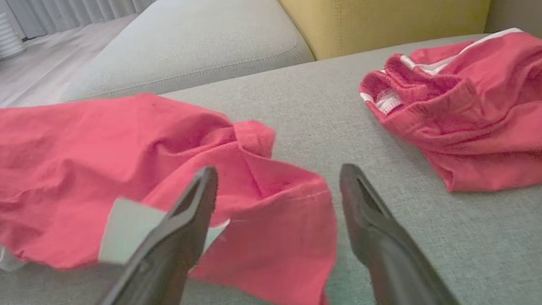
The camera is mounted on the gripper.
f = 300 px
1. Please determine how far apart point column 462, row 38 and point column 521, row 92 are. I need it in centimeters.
28.3 cm
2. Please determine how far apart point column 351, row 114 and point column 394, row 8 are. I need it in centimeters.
33.5 cm
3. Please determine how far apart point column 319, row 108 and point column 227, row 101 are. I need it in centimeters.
11.5 cm
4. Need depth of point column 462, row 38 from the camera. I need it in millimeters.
447 mm
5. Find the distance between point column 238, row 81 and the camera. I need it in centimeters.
41.3 cm
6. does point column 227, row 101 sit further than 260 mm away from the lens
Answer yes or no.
yes
